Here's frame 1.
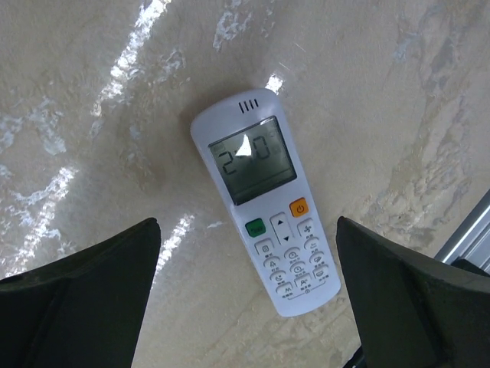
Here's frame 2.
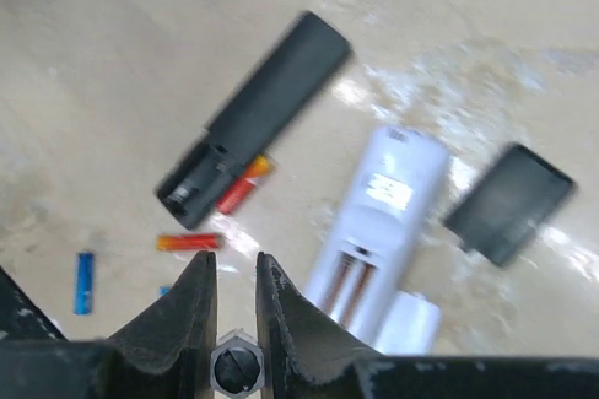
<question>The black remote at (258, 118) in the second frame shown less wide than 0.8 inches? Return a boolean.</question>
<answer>false</answer>
